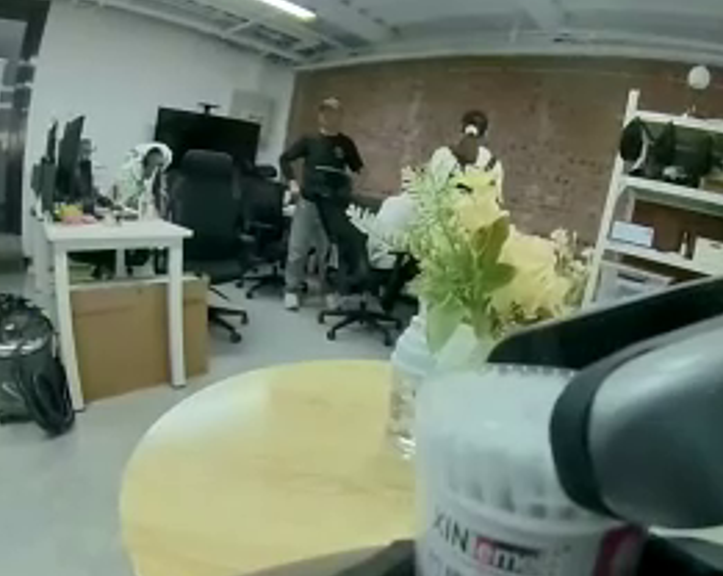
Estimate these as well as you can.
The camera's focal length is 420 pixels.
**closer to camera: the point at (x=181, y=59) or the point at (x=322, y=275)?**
The point at (x=322, y=275)

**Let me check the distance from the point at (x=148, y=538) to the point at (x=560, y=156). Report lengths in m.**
3.60 m

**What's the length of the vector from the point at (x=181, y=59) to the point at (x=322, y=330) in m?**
3.76 m

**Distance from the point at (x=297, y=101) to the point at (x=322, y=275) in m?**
3.01 m

